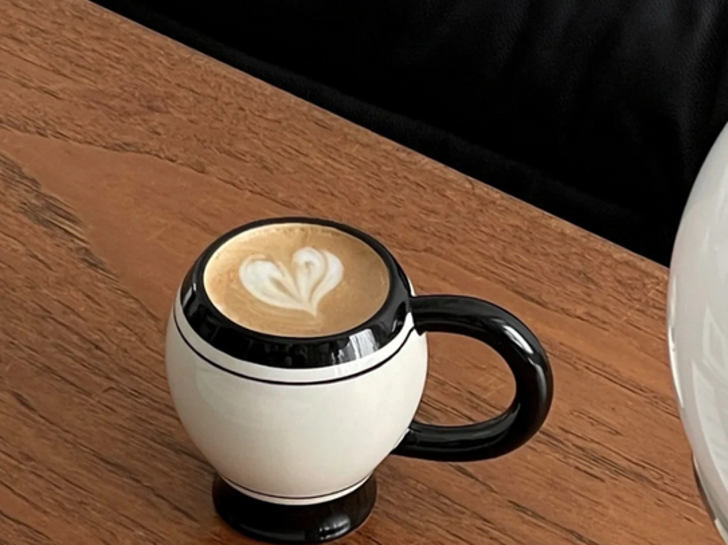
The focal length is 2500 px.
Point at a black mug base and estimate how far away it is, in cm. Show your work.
Pixel: (294, 516)
Opposite edges: (219, 514), (368, 514)
Span in pixels = 368 - 219 = 149 px
Actual span ≈ 5.2 cm
Distance = focal length × actual span / span in pixels = 2500 × 5.2 / 149 = 87.2 cm
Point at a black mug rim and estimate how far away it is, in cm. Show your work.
Pixel: (296, 345)
Opposite edges: (183, 310), (408, 313)
Span in pixels = √((408 - 183)² + (313 - 310)²) = 225 px
Actual span ≈ 7.4 cm
Distance = focal length × actual span / span in pixels = 2500 × 7.4 / 225 = 82.2 cm
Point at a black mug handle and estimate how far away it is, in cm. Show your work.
Pixel: (520, 368)
Opposite edges: (481, 459), (486, 301)
Span in pixels = √((486 - 481)² + (459 - 301)²) = 158 px
Actual span ≈ 5.4 cm
Distance = focal length × actual span / span in pixels = 2500 × 5.4 / 158 = 85.4 cm
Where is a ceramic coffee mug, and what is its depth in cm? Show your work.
Pixel: (325, 375)
Opposite edges: (167, 359), (551, 396)
Span in pixels = √((551 - 167)² + (396 - 359)²) = 386 px
Actual span ≈ 13.0 cm
Distance = focal length × actual span / span in pixels = 2500 × 13.0 / 386 = 84.2 cm
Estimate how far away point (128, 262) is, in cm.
98.6
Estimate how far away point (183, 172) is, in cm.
102.6
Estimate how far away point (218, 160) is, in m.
1.03
